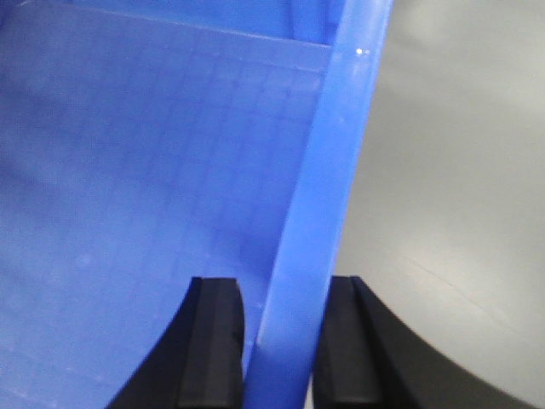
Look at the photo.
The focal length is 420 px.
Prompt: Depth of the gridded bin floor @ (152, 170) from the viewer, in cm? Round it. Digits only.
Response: 29

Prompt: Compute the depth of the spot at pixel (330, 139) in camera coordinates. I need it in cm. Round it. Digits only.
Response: 14

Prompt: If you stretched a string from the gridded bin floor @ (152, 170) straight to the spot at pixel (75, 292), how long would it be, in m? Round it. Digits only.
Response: 0.09

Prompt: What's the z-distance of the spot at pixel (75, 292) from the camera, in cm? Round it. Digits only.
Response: 27

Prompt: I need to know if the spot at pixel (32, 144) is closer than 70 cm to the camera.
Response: Yes.

